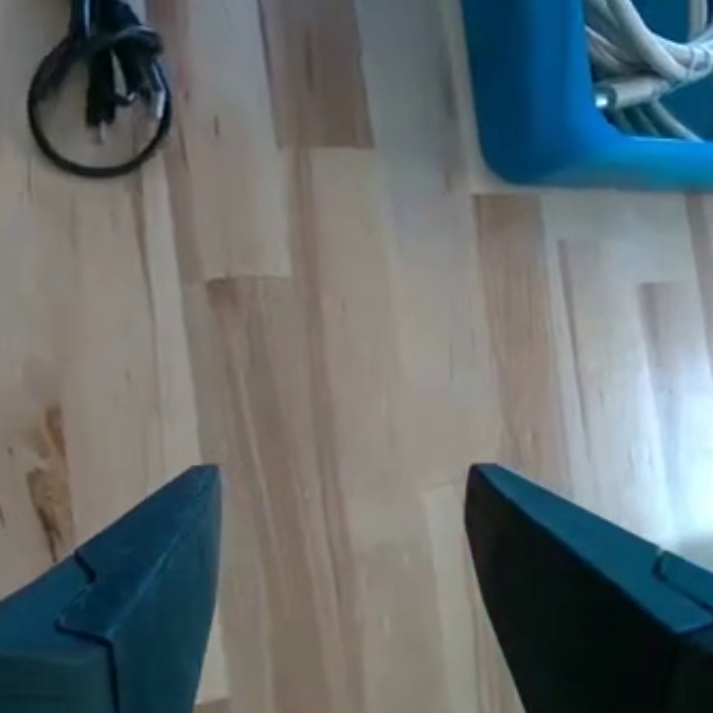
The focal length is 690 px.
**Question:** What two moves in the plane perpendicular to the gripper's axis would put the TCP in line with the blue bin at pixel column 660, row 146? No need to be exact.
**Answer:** It's 13 cm to the right and 4 cm up in the gripper's frame.

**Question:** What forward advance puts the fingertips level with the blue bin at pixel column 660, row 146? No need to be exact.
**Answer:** Approximately 17 cm.

